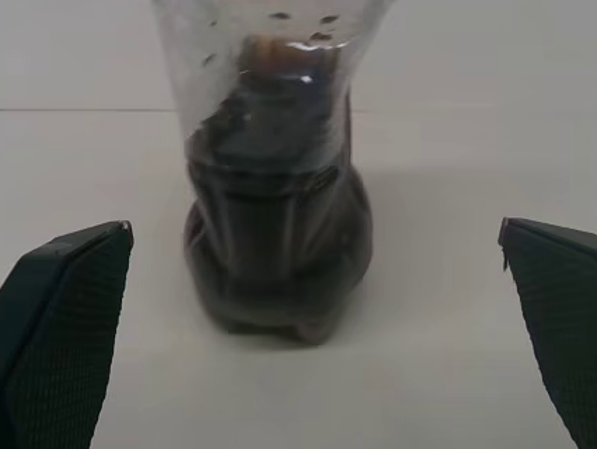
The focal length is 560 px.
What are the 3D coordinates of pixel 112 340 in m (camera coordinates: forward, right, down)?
(0.091, -0.031, 0.019)

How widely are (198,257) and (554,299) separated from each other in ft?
0.33

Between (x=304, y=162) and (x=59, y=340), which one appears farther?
(x=304, y=162)

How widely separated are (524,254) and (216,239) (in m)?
0.08

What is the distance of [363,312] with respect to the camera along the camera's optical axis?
17.8 cm

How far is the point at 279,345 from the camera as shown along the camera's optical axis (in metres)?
0.17

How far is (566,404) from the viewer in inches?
3.34

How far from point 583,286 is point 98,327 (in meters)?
0.07

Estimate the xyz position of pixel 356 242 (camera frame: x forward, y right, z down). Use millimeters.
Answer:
(163, 17, 5)

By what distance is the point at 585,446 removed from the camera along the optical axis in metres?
0.08

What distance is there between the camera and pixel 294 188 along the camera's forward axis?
13.3 cm

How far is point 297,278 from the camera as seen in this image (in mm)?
153

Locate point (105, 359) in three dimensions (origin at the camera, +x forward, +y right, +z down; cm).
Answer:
(8.7, -3.0, 2.1)

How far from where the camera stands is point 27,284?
70 mm

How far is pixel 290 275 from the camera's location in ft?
0.50

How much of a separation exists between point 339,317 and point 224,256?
0.05 meters

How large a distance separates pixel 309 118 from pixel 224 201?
29 millimetres

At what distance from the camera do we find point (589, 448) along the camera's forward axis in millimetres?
80

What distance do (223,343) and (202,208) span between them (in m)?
0.05
